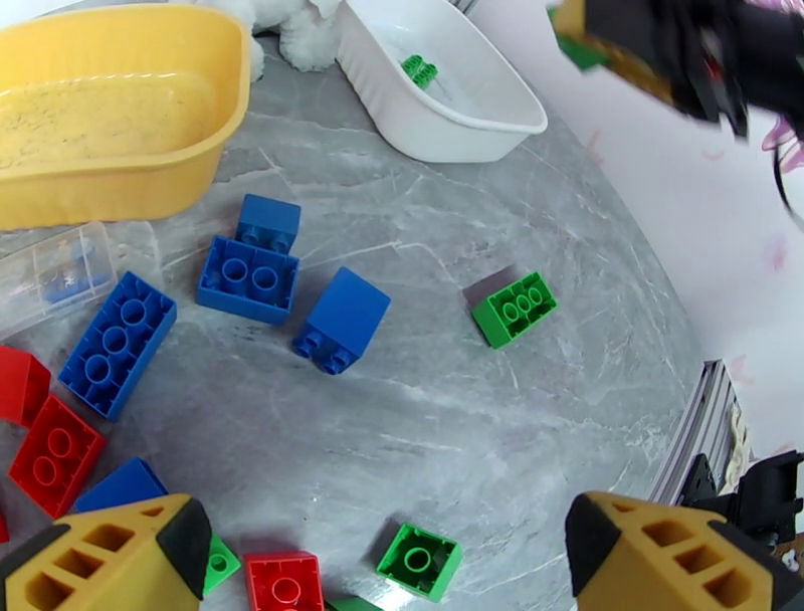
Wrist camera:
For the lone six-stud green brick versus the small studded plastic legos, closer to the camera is the small studded plastic legos.
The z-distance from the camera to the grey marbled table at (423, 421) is 23.7cm.
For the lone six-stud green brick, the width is 3.3cm.
